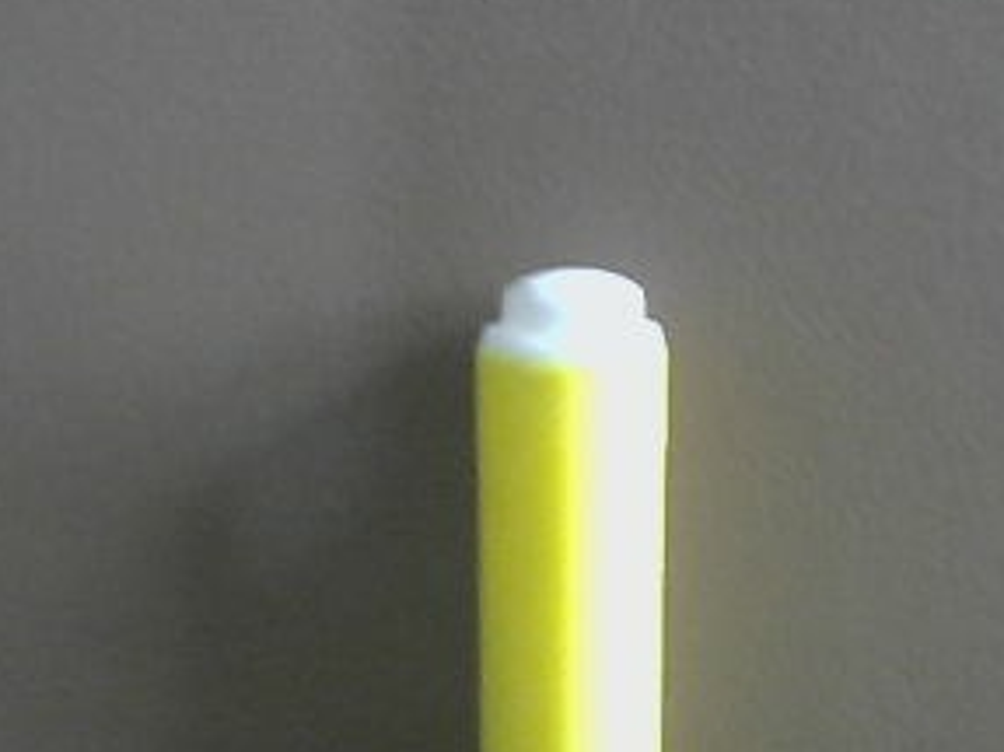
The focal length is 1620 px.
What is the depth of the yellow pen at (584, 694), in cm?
13.7
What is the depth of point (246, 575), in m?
0.146
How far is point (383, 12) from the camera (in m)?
0.141
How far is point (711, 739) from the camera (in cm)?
14.9
